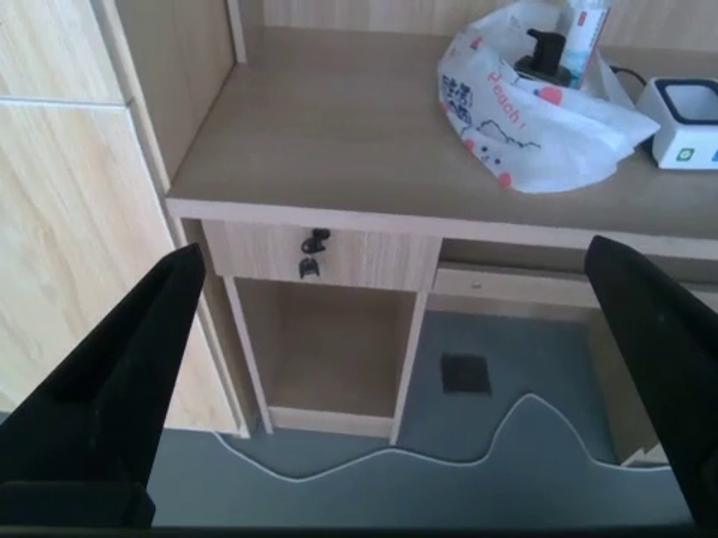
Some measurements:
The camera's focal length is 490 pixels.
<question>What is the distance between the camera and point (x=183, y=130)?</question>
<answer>Approx. 53.7 cm.</answer>
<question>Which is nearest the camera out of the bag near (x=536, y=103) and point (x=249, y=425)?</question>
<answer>The bag near (x=536, y=103).</answer>
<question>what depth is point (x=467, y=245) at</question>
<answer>Approx. 58.7 cm.</answer>
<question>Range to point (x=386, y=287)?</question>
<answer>Approx. 60.4 cm.</answer>
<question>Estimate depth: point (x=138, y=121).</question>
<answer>Approx. 45.3 cm.</answer>
